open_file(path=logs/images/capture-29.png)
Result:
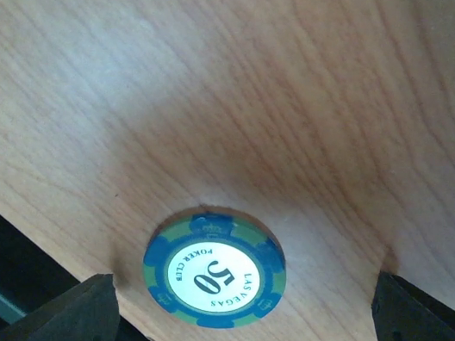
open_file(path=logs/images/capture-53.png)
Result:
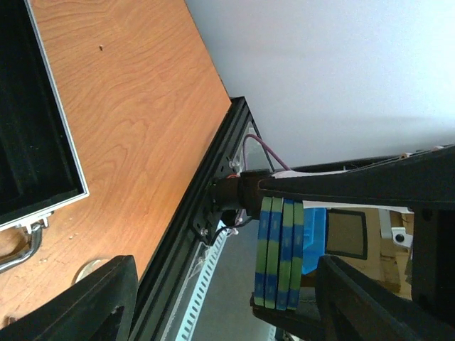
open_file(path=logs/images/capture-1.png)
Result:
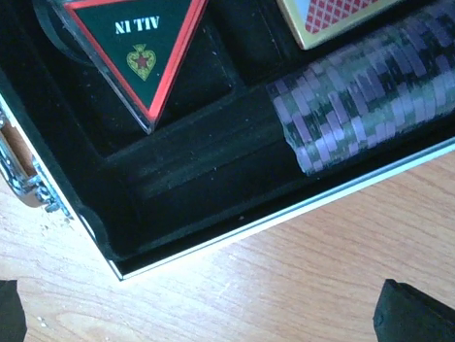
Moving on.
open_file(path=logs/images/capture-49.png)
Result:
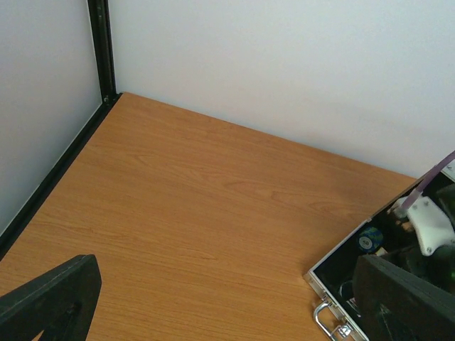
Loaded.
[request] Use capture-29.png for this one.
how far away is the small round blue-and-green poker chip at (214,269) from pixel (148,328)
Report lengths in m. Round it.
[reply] ~0.04 m
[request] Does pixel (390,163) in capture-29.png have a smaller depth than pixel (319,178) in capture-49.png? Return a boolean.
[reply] true
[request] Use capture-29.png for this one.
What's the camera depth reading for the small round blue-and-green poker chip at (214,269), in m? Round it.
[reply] ~0.09 m
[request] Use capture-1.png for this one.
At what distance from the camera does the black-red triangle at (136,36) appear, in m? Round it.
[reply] ~0.15 m
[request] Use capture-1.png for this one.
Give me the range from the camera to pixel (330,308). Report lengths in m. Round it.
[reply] ~0.21 m
